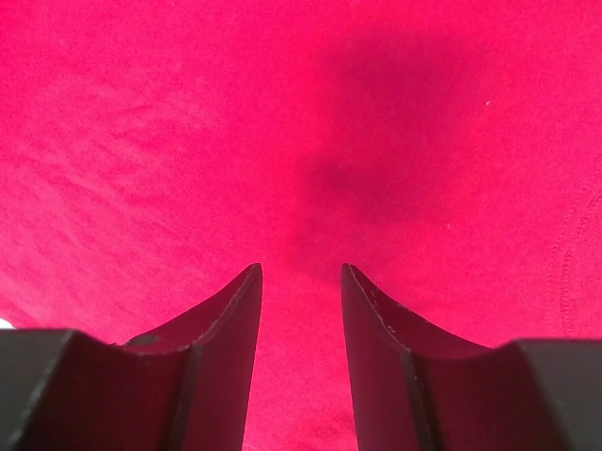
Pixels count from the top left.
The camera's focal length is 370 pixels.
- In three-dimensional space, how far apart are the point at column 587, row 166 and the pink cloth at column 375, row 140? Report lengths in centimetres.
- ~8 centimetres
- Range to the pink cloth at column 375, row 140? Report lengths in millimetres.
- 158 millimetres from the camera.
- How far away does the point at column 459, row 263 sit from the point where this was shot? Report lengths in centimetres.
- Roughly 16 centimetres from the viewpoint.
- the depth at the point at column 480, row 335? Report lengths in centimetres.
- Close to 17 centimetres.
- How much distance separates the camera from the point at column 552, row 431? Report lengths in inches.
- The point at column 552, row 431 sits about 1 inch away.
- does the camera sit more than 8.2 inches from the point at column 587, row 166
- No
